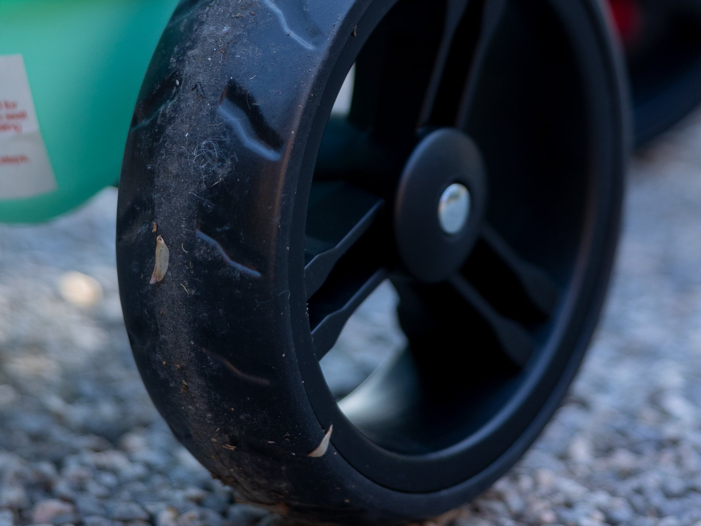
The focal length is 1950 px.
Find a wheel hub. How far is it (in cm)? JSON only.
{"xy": [440, 204], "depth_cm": 56.1}
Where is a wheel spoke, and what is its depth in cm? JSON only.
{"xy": [449, 35], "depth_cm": 56.7}
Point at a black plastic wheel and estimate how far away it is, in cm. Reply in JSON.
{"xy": [372, 191], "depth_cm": 55.7}
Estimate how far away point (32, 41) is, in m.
0.54
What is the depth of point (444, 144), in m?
0.56
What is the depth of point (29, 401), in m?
0.65
